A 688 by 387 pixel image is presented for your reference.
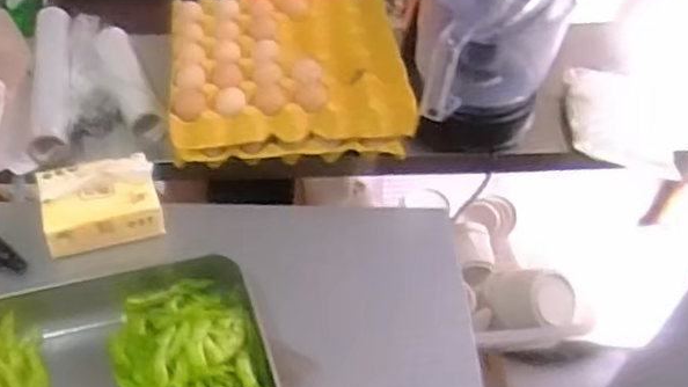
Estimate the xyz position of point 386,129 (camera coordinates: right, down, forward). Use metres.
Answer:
(0.046, -0.074, 0.881)

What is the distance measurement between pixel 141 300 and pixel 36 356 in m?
0.111

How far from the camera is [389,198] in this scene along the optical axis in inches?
56.27

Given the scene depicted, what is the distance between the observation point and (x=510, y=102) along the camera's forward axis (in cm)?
93.5

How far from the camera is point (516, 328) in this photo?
1.233 m

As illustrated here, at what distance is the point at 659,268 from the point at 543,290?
47.9cm

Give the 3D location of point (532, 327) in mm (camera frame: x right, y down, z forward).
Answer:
(293, 214, 1218)

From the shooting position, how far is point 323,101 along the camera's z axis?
0.864 m

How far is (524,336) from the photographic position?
1231 millimetres

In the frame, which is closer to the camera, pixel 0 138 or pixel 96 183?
pixel 96 183

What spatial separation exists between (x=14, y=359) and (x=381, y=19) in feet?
2.058

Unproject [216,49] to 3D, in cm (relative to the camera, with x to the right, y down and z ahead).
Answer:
(-16.7, -18.6, 94.2)

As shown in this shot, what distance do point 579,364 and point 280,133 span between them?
984mm

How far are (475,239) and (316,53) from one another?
534 millimetres

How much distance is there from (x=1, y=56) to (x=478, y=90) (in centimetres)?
61.8

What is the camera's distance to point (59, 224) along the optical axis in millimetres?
698

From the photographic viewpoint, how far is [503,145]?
97.8 cm

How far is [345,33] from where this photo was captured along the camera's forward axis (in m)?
0.958

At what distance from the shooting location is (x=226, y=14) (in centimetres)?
99.8
